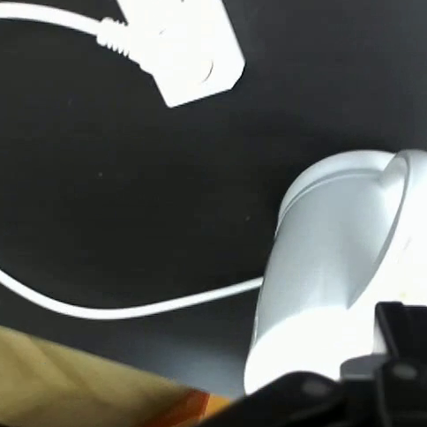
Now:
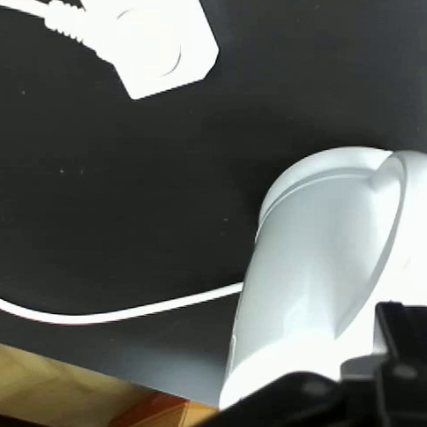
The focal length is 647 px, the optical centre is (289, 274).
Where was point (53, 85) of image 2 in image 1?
[96, 95]
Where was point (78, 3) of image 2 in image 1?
[123, 18]
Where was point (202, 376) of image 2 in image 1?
[224, 369]
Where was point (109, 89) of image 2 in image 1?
[148, 98]
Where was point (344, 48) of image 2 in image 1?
[356, 62]
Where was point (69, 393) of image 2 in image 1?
[86, 408]
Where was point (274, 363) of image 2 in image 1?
[295, 331]
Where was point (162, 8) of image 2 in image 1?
[197, 26]
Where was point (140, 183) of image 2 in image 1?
[171, 184]
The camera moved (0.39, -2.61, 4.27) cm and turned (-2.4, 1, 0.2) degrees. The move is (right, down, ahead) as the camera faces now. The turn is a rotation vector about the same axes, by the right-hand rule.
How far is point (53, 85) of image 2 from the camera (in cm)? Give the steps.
Same point in image 1: (96, 95)
Lens distortion: small
Without the rotation = (96, 95) rotated by (2.4, -1, -0.2) degrees = (80, 65)
Disparity in x = 80 - 53 = 27 px
Pixels from centre = 80 - 289 = -209 px
Depth = (focal length · move right - pixels from centre · move ahead) / disparity = (647 · 0.39 - (-209) · 4.27) / 27 = (252.33 - (-892.43)) / 27 = 1144.76 / 27 = 42.4 cm
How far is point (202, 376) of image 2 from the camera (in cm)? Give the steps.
Same point in image 1: (224, 369)
Lens distortion: small
Without the rotation = (224, 369) rotated by (2.4, -1, -0.2) degrees = (213, 342)
Disparity in y = 342 - 376 = -34 px
Pixels from centre = 342 - 274 = 68 px
Depth = (focal length · move down - pixels from centre · move ahead) / disparity = (647 · (-2.61) - 68 · 4.27) / (-34) = (-1688.67 - 290.36) / (-34) = -1979.03 / (-34) = 58.2 cm
